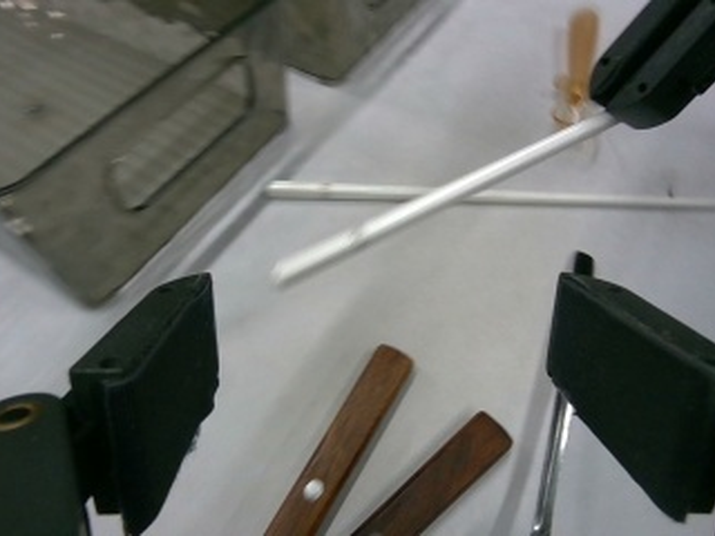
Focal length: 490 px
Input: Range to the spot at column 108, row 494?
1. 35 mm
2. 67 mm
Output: 2
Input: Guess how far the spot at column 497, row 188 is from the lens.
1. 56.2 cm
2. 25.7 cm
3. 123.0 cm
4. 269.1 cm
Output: 2
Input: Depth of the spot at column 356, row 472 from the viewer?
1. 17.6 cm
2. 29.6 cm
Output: 1
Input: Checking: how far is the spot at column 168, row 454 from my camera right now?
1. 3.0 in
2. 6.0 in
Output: 1
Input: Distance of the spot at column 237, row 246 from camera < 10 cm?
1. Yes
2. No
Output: 2
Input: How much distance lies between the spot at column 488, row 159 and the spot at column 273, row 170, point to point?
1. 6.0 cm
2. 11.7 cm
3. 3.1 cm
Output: 2
